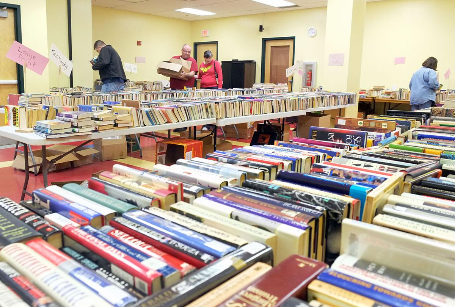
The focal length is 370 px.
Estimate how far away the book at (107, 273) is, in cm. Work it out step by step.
Endpoints: (63, 247), (140, 299)
Actual size ≈ 19.3 cm
Apparent size = sqrt((140 - 63)^2 + (299 - 247)^2) = 93 px
Distance from the camera = focal length * actual size / apparent size = 370 * 19.3 / 93 = 76.8 cm
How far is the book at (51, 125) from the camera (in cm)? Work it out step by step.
Endpoints: (35, 124), (71, 124)
Actual size ≈ 28.3 cm
Apparent size = 71 - 35 = 36 px
Distance from the camera = focal length * actual size / apparent size = 370 * 28.3 / 36 = 290.9 cm
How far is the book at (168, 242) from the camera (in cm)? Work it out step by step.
Endpoints: (111, 221), (208, 264)
Actual size ≈ 24.1 cm
Apparent size = sqrt((208 - 111)^2 + (264 - 221)^2) = 106 px
Distance from the camera = focal length * actual size / apparent size = 370 * 24.1 / 106 = 84.1 cm
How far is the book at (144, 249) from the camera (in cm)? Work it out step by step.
Endpoints: (100, 229), (189, 272)
Actual size ≈ 21.4 cm
Apparent size = sqrt((189 - 100)^2 + (272 - 229)^2) = 99 px
Distance from the camera = focal length * actual size / apparent size = 370 * 21.4 / 99 = 80.0 cm
